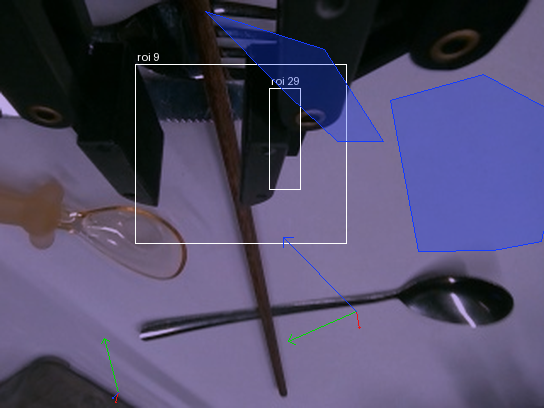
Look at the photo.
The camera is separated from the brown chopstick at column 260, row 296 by 178 mm.
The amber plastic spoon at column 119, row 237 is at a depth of 146 mm.
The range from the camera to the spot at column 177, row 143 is 133 mm.
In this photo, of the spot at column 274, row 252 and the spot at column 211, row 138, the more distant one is the spot at column 274, row 252.
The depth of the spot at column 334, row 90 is 62 mm.
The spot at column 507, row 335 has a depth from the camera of 245 mm.
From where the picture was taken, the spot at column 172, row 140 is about 132 mm away.
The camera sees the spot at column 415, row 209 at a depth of 175 mm.
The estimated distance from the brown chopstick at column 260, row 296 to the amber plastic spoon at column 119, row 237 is 72 mm.
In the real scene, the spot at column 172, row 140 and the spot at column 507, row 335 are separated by 240 mm, point to point.
